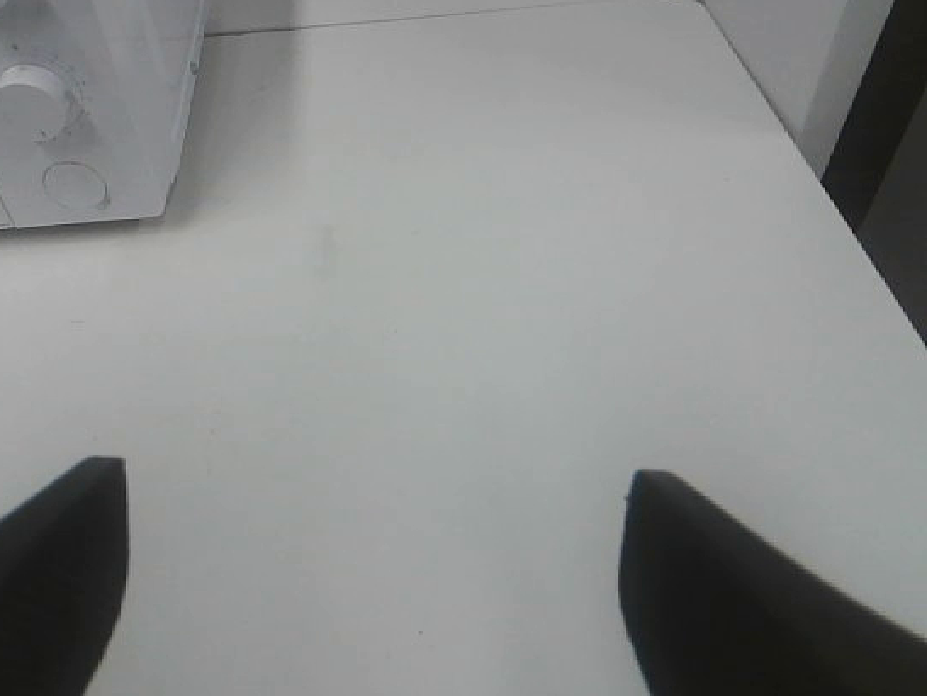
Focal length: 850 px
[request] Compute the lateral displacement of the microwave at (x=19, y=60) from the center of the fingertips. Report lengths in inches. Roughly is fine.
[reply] left by 7
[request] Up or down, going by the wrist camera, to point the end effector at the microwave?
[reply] up
